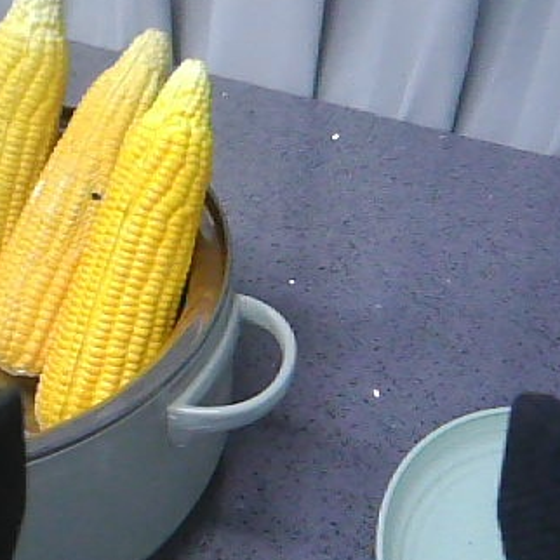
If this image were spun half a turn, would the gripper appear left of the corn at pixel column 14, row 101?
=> yes
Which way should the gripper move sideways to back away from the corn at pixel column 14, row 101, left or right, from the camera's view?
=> right
